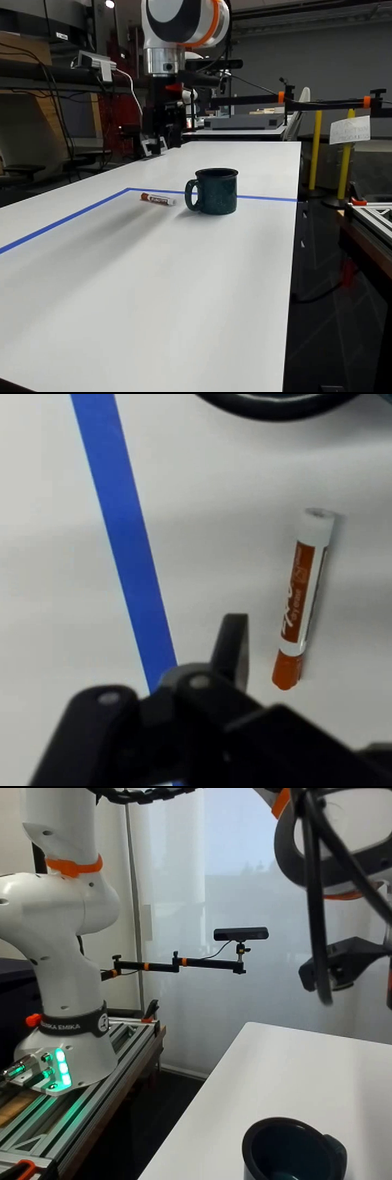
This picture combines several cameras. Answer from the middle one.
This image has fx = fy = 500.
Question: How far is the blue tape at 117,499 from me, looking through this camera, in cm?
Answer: 30.9

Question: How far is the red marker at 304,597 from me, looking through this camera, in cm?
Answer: 29.9

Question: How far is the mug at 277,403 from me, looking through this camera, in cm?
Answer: 17.8

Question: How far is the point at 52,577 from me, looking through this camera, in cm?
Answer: 34.1

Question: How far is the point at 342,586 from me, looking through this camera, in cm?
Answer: 30.2

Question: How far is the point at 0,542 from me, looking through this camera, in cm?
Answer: 33.8

